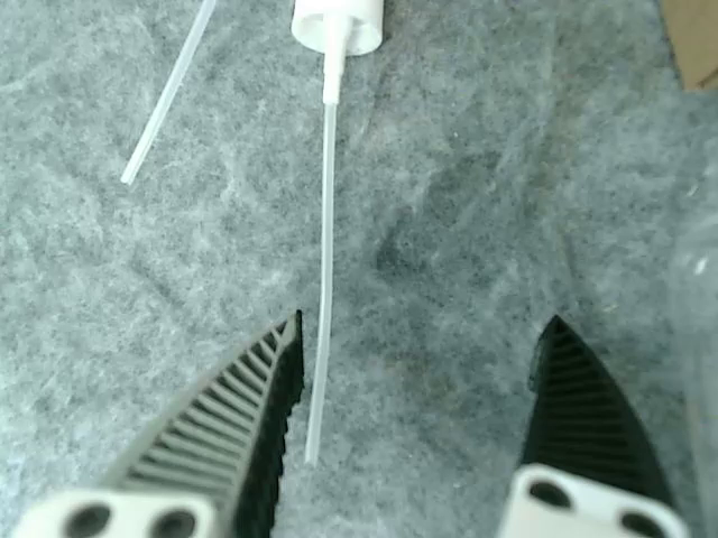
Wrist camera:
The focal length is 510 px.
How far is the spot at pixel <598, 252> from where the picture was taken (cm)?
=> 12.3 centimeters.
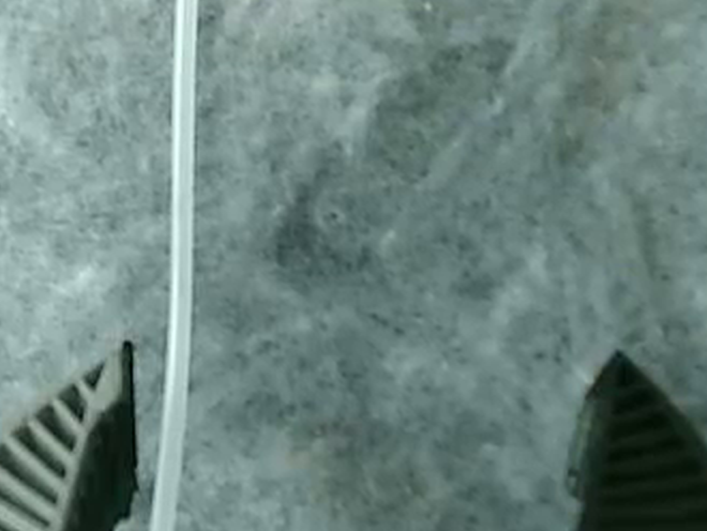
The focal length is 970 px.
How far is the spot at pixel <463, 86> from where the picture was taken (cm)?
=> 13.0 centimeters.
